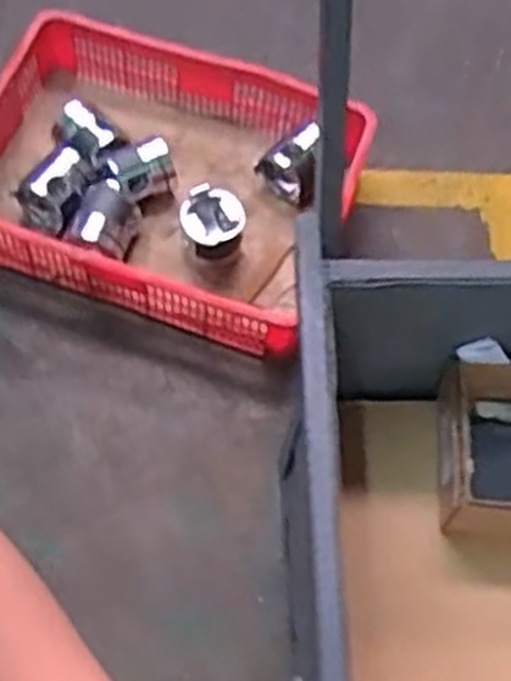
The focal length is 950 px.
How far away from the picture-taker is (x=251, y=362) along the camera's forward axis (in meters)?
1.509

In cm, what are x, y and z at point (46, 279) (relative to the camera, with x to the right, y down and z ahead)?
(-34.1, -10.1, 154.2)

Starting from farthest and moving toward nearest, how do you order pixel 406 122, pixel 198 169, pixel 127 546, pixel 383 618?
pixel 406 122 → pixel 198 169 → pixel 127 546 → pixel 383 618

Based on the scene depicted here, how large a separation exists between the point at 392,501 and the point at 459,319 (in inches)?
7.98

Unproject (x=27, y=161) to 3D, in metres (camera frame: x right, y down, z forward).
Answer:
(-0.403, -0.318, 1.654)

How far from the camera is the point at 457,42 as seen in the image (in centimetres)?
187.9

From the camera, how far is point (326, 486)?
2.518 feet

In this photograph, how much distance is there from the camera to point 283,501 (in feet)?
3.947

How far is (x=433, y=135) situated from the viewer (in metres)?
1.898

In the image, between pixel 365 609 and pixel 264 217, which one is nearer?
pixel 365 609

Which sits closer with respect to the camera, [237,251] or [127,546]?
[127,546]

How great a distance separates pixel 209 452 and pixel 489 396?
1.967ft

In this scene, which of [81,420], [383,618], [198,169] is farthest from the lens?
[198,169]

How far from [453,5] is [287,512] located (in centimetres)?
115.0

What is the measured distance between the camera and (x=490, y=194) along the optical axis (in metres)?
1.650

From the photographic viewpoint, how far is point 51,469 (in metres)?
1.422

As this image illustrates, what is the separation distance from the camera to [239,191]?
164.0 centimetres

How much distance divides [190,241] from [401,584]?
764mm

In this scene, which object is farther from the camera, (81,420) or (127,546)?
(81,420)

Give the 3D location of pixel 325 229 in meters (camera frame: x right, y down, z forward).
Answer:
(0.061, -0.100, 0.844)

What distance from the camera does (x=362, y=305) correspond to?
2.791 ft

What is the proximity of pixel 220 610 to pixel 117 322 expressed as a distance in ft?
1.564

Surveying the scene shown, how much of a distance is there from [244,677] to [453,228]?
2.733 ft
